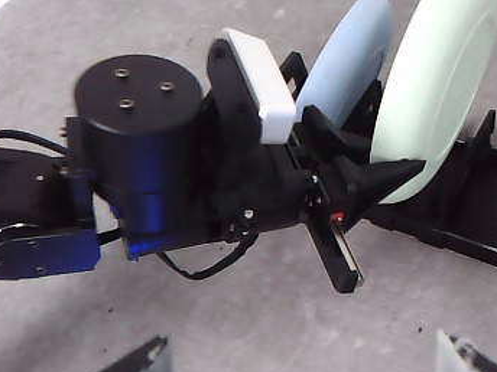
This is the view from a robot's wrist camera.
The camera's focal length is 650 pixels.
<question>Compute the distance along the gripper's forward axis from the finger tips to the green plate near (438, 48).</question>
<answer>28.2 centimeters.</answer>
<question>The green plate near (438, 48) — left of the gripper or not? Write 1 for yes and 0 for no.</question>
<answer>0</answer>
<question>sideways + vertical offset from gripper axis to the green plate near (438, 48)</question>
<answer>Right by 7.3 centimeters and up by 3.2 centimeters.</answer>
